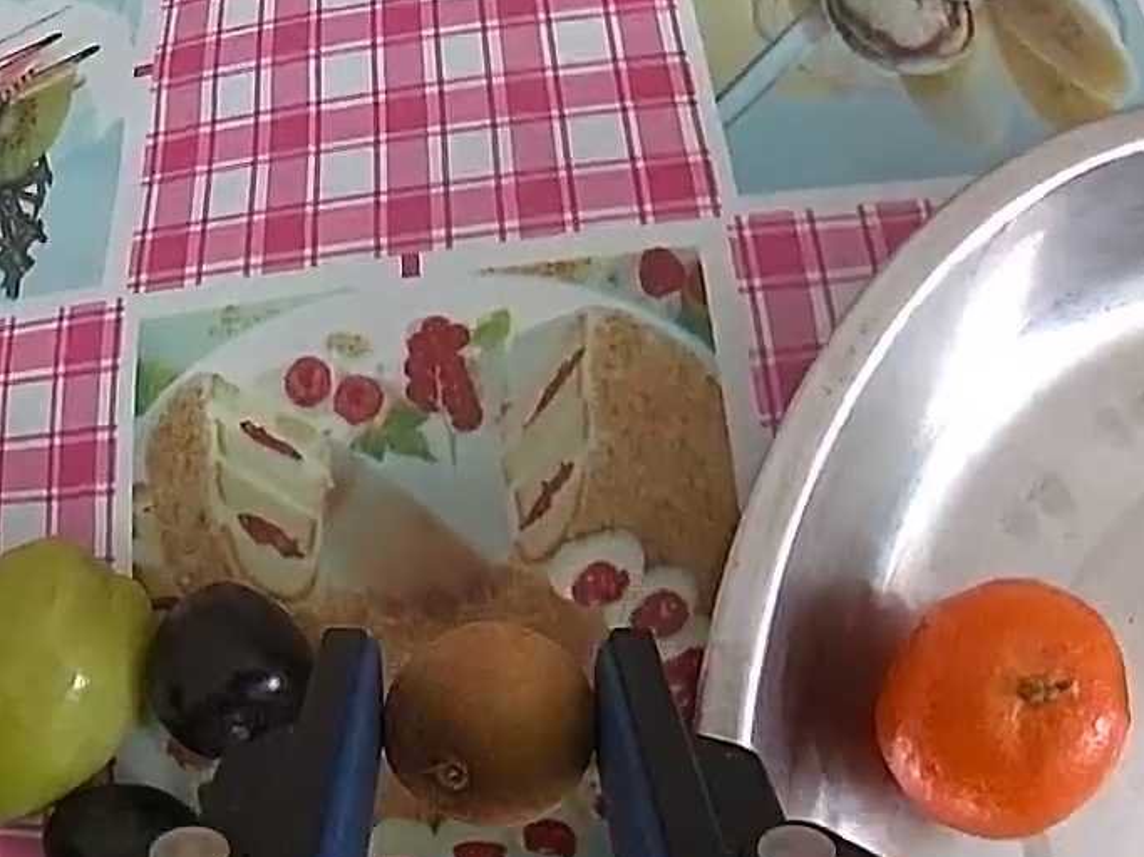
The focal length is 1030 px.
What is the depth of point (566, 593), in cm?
17.1
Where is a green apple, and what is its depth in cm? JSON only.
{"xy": [39, 648], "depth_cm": 14.8}
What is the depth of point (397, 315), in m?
0.193
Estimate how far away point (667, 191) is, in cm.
19.4
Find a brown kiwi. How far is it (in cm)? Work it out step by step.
Pixel: (494, 700)
Edge pixels: (489, 621), (489, 824)
Apparent size = 824 - 621 = 203 px
Physical size ≈ 2.5 cm
Distance from the camera = focal length · physical size / apparent size = 1030 · 2.5 / 203 = 12.7 cm
